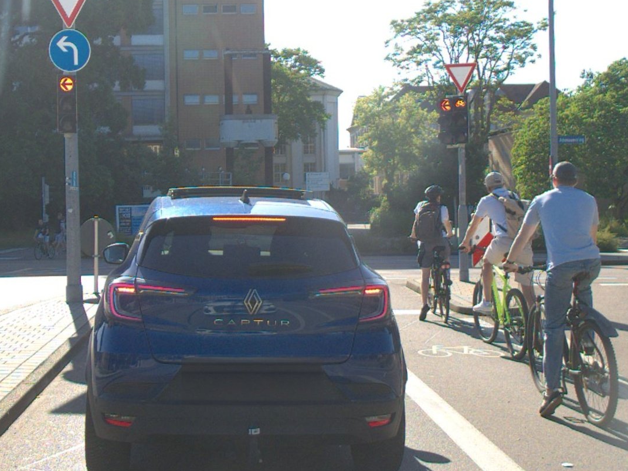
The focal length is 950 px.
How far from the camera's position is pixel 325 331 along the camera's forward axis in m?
4.93

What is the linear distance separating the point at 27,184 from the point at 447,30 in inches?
1377

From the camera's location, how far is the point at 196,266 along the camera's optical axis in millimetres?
4877

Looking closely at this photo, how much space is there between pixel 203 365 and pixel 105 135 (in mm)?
59964

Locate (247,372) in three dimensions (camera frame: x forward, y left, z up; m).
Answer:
(4.88, 0.34, -0.67)

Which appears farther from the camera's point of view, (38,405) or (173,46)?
(173,46)

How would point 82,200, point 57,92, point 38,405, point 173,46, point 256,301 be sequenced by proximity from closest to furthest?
point 256,301
point 38,405
point 57,92
point 82,200
point 173,46

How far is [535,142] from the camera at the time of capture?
4658 cm

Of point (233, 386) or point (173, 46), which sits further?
point (173, 46)

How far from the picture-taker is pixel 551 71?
85.7 ft

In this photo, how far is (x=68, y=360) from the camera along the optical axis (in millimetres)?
8780

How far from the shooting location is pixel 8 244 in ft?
162

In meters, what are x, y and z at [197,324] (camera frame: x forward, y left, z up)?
(4.90, 0.60, -0.44)

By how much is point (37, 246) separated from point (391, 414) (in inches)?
1827

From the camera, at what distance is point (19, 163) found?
49.7 meters

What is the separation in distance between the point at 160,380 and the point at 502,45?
6339cm

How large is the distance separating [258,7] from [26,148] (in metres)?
33.7

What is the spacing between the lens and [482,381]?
8475mm

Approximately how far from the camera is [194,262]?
496 centimetres

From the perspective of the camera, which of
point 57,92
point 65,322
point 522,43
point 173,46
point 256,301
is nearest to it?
point 256,301

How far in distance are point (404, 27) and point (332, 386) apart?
66.9 metres

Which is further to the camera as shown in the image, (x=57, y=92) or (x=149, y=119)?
(x=149, y=119)

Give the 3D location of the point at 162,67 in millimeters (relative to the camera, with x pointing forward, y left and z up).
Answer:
(78525, 12698, 13458)
